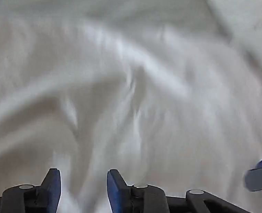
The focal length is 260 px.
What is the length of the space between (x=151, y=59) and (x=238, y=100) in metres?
0.12

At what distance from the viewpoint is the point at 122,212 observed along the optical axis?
9.3 centimetres

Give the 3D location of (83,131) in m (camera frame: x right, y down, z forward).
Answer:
(-0.039, 0.021, 0.207)

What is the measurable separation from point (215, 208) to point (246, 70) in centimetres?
28.7

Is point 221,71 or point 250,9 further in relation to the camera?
point 250,9

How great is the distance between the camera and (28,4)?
320mm

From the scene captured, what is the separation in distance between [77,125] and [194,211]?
144 mm

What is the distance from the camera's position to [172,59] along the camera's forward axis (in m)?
0.30

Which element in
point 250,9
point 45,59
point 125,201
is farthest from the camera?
point 250,9

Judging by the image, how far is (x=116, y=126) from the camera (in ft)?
0.72

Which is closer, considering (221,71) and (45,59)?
(45,59)

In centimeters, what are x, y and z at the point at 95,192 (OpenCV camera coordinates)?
(-2.5, 6.3, 17.9)

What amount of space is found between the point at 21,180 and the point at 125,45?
19.8cm

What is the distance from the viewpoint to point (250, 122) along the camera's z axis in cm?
26.7

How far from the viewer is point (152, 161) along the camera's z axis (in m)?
0.21

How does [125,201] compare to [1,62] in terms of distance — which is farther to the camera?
[1,62]

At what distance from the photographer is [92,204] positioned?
173 mm

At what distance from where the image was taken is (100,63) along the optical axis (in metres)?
0.27

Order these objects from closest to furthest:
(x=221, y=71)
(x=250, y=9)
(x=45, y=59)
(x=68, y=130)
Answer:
1. (x=68, y=130)
2. (x=45, y=59)
3. (x=221, y=71)
4. (x=250, y=9)

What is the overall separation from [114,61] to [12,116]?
12.8 cm

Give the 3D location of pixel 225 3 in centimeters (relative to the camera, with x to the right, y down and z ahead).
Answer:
(21.2, -21.9, 49.3)

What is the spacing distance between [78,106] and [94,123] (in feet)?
0.07

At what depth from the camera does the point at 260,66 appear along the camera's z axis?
1.250 ft
